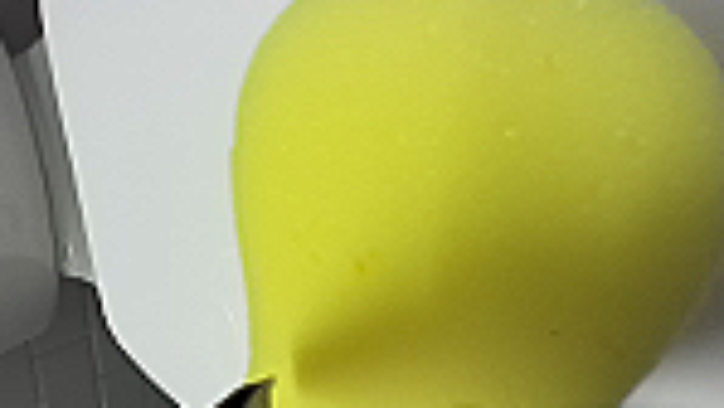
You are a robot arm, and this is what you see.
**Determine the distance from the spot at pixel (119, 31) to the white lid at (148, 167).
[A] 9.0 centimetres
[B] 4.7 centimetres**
A

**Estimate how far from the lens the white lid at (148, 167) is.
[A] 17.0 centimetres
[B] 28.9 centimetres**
B

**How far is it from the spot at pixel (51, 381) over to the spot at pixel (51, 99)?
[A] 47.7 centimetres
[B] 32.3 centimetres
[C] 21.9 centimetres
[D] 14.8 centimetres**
A

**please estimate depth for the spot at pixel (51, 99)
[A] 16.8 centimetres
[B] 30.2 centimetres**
B

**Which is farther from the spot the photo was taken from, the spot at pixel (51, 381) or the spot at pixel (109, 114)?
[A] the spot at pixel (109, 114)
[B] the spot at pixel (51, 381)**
B

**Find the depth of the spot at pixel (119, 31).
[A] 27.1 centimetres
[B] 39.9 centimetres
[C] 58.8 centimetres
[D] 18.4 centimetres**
A

